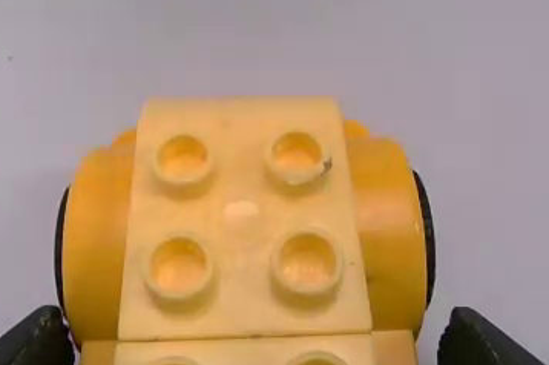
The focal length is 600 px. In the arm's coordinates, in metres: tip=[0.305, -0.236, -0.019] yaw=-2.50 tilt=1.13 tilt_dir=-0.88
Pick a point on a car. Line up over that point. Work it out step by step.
Car: pixel (243, 229)
Where the gripper would land: (250, 342)
Offset right in the image: about 0.002 m
Offset up in the image: about 0.009 m
Image right, in the arm's axes = (cos(yaw), sin(yaw)) = (cos(-2.50), sin(-2.50)) = (-0.801, -0.598)
Image up, in the arm's axes = (-sin(yaw), cos(yaw)) = (0.598, -0.801)
Move = offset right * image right + offset up * image up = 0.002 * (-0.801, -0.598) + 0.009 * (0.598, -0.801) = (0.004, -0.008) m
Target = tip + move = (0.305, -0.236) + (0.004, -0.008) = (0.309, -0.244) m
Distance to move = sqrt(0.004^2 + (-0.008)^2) = 0.009 m
Lined up to begin with (within 0.02 m)? 0.009 < 0.02, so yes
